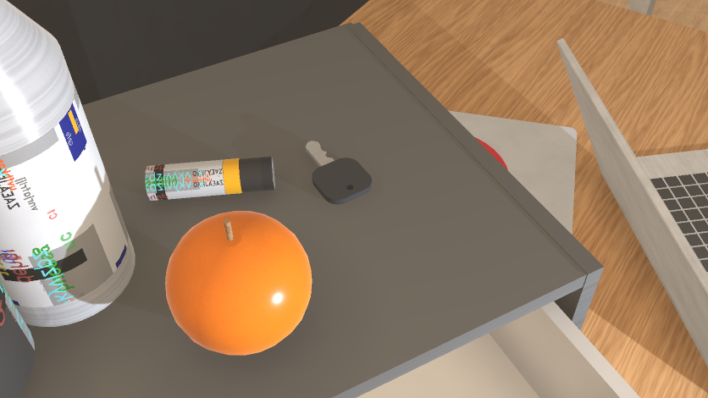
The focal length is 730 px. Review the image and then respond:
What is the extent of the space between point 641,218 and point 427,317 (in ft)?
1.64

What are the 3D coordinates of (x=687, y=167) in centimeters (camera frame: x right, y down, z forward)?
(42.5, -4.0, 93.0)

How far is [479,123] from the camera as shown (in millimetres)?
1012

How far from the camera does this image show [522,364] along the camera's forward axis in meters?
0.40

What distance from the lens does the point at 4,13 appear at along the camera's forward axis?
0.25m

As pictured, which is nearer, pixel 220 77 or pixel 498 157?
pixel 220 77

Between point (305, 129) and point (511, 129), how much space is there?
2.081 ft

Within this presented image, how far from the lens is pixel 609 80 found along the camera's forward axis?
1.08 metres

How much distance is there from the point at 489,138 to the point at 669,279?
1.063 ft

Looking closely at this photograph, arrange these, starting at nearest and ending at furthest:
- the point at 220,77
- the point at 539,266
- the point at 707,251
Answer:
the point at 539,266, the point at 220,77, the point at 707,251

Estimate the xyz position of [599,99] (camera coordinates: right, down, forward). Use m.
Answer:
(0.242, -0.098, 0.719)

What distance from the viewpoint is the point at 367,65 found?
18.13 inches

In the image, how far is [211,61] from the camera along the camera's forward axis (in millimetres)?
1151

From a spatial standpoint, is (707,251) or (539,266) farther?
(707,251)

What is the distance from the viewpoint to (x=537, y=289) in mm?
336

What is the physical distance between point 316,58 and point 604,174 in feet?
1.91

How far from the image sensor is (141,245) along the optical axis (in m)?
0.36

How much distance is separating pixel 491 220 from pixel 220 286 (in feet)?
0.50

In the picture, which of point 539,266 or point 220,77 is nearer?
point 539,266

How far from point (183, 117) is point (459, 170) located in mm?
165

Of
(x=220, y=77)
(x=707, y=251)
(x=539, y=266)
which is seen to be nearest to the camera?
(x=539, y=266)

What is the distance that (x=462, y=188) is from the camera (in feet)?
1.25

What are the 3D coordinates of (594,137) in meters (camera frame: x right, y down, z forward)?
(0.281, -0.072, 0.854)
